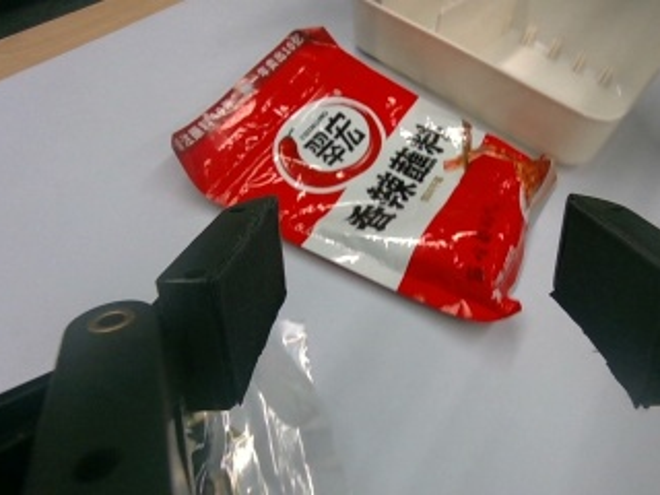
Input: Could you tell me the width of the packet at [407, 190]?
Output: 207 mm.
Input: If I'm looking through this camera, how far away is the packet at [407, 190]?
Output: 279 mm.
